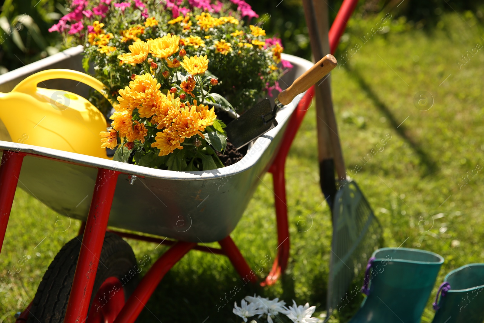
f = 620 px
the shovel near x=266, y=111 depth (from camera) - 1127 mm
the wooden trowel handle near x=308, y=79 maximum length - 120 mm
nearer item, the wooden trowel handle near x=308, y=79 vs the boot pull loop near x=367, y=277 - The wooden trowel handle
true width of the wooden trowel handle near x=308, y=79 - 25 mm
